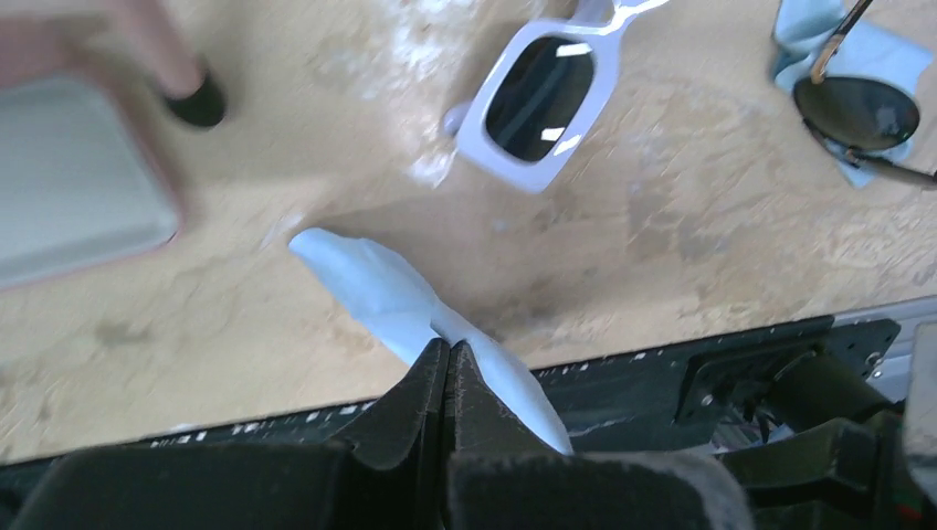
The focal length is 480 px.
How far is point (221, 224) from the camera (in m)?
0.201
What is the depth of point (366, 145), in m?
0.200
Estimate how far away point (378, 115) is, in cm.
19.5
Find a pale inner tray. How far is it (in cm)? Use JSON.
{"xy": [88, 212], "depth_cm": 18.4}
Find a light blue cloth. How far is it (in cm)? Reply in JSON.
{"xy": [880, 55], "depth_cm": 23.7}
